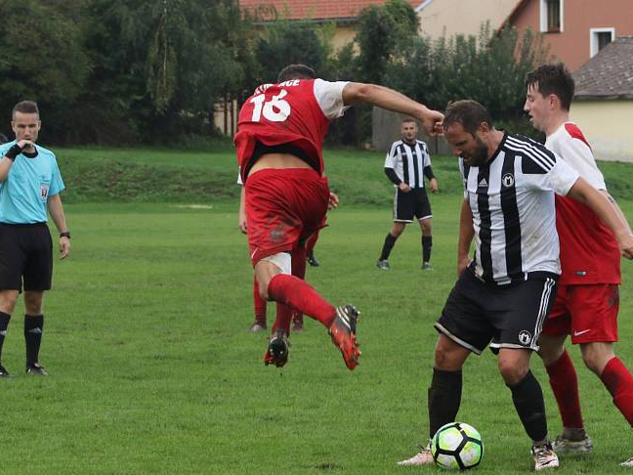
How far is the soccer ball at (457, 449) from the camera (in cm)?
1167.0
